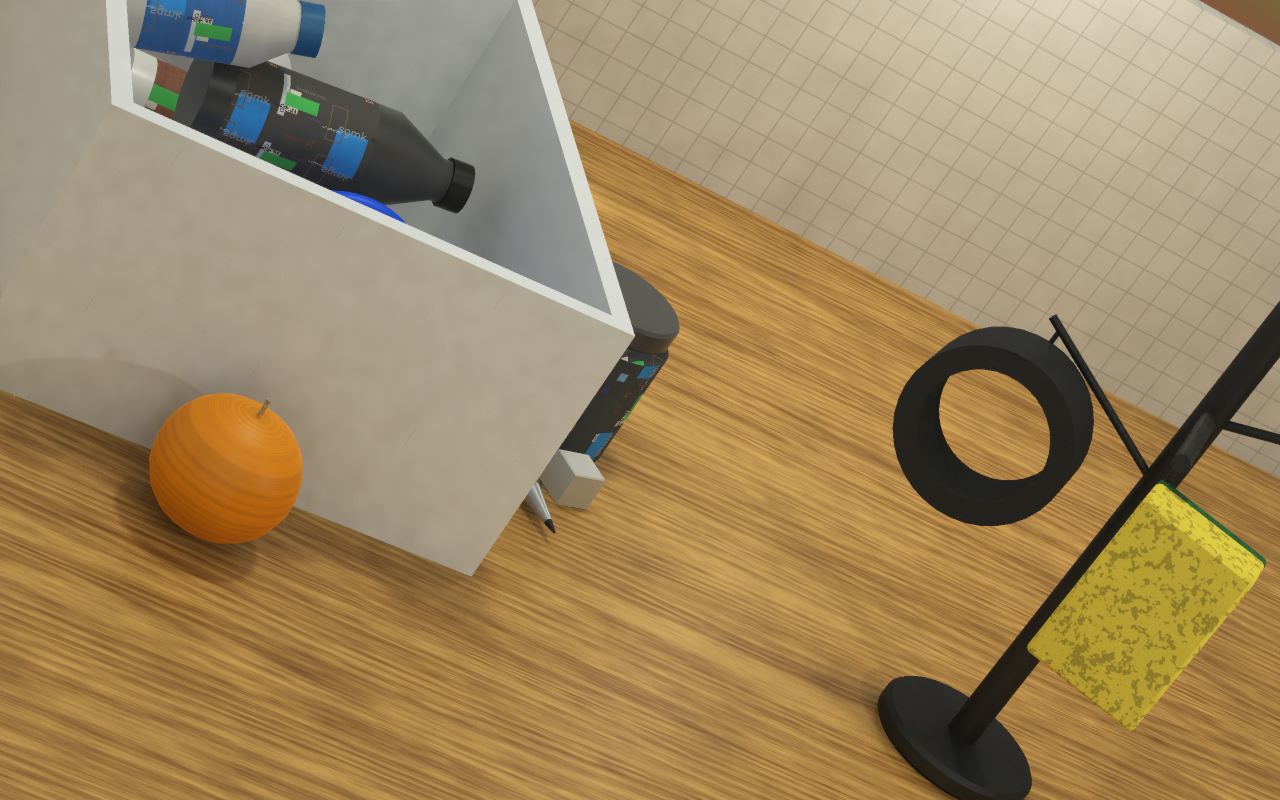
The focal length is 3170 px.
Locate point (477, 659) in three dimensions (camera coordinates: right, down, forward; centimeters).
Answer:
(-8.4, 13.5, 164.7)

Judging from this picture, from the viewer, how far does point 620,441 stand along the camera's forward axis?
1.951 m

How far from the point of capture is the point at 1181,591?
5.103 ft

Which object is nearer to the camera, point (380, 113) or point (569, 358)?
point (569, 358)

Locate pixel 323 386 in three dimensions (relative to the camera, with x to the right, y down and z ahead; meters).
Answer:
(-0.163, -0.007, 1.631)

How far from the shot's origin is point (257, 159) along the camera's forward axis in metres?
1.565

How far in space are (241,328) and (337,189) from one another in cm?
22.0

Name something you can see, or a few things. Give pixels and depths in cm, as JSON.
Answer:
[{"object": "block", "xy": [572, 479], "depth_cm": 182.7}, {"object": "sponge", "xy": [1147, 605], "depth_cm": 156.3}]

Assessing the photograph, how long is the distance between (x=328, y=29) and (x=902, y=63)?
553 millimetres

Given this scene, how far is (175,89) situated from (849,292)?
66.5cm

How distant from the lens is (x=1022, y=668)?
1.823 metres

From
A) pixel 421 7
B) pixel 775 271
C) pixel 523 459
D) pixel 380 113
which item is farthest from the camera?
pixel 775 271

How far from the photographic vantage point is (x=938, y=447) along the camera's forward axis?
70.83 inches

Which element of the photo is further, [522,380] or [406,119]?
[406,119]

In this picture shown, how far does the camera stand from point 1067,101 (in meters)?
2.377

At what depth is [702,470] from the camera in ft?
6.504

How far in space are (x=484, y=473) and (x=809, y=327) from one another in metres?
0.637

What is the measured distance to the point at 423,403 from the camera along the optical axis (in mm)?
1647
